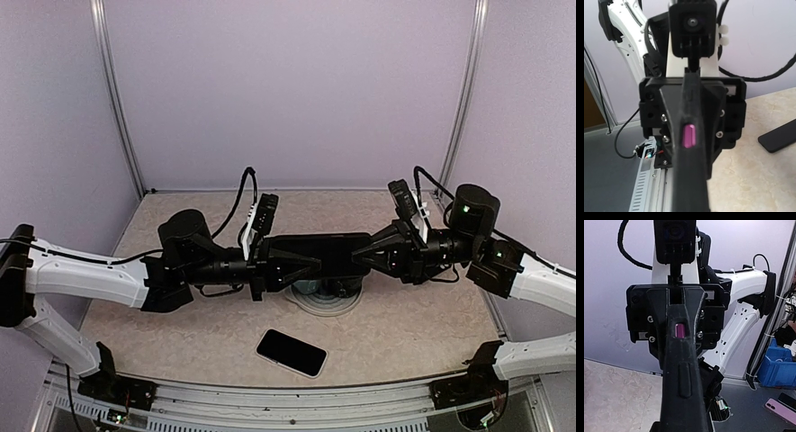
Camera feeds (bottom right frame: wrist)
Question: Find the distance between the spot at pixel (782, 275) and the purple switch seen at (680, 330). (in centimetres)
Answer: 68.1 cm

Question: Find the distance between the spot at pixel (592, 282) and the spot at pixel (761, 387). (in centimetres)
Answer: 74.3 cm

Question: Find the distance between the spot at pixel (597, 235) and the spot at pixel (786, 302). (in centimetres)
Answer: 69.2 cm

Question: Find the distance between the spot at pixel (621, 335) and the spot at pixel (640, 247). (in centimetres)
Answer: 31.0 cm

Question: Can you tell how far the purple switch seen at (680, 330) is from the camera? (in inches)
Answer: 3.6 in

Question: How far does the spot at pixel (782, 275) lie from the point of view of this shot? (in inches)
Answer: 25.7 in

